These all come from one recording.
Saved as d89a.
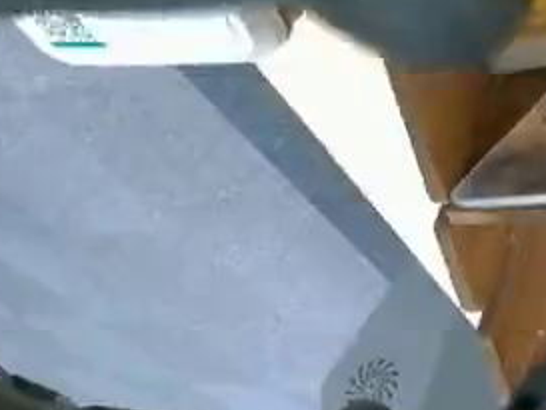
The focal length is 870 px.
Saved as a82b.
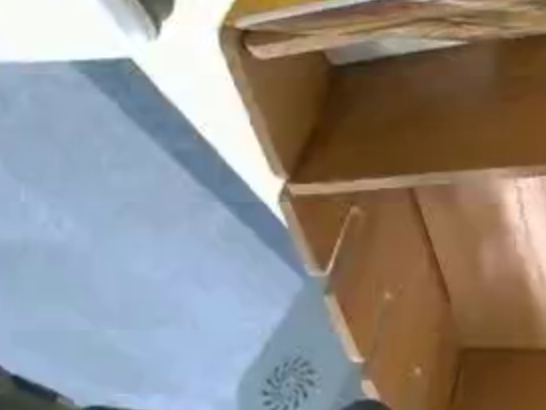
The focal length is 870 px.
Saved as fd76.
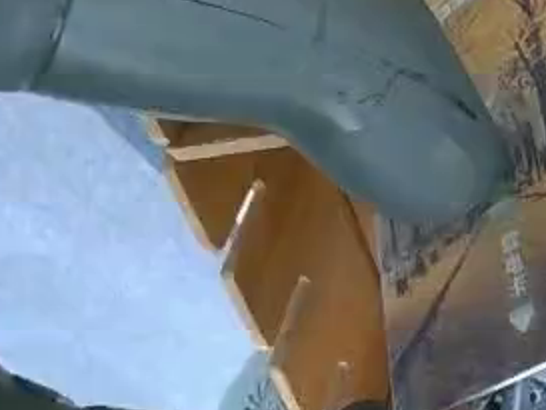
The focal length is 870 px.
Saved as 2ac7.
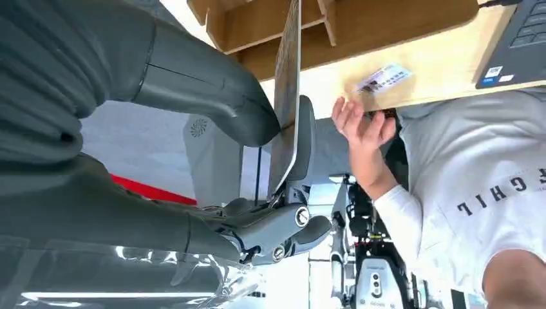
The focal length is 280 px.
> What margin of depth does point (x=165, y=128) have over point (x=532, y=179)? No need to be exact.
2.0 m.
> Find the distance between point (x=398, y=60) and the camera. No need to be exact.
0.4 m.
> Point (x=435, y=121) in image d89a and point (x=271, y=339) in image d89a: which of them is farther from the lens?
Point (x=271, y=339) in image d89a.
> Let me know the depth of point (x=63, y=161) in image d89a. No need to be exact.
2.3 m.
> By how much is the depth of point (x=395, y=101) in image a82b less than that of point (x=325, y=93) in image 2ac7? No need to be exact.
0.3 m.
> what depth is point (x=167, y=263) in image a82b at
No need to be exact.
2.4 m.
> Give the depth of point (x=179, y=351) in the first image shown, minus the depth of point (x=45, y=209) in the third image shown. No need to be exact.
1.1 m.
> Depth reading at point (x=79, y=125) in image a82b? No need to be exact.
1.9 m.
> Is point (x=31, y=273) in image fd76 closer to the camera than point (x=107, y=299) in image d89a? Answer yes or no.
Yes.
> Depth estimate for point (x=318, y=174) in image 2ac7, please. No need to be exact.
3.9 m.
